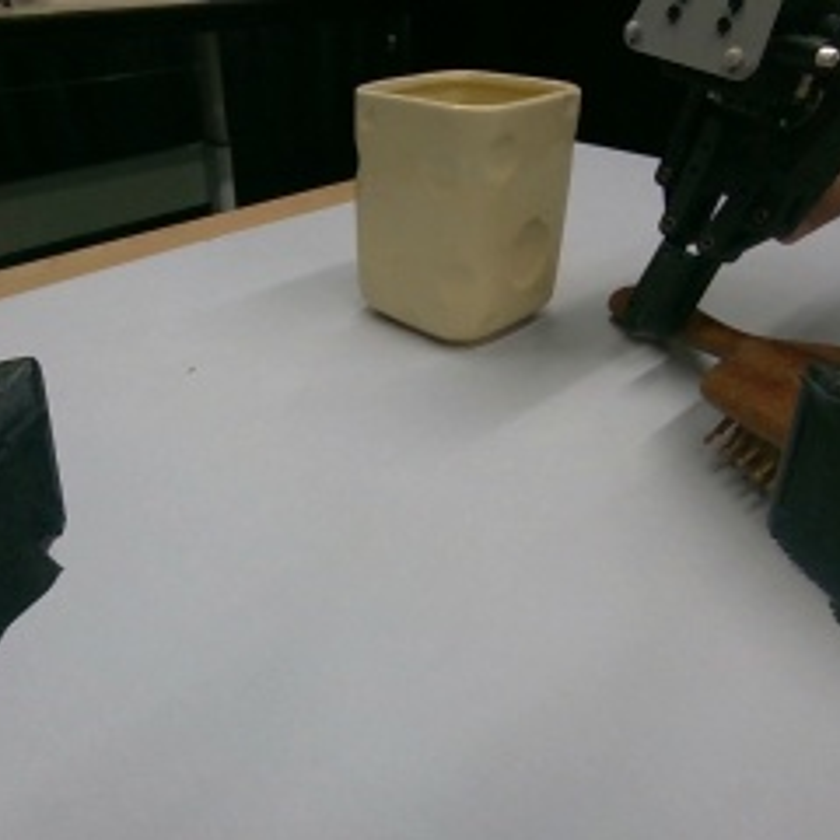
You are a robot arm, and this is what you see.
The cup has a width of 0.096 meters.
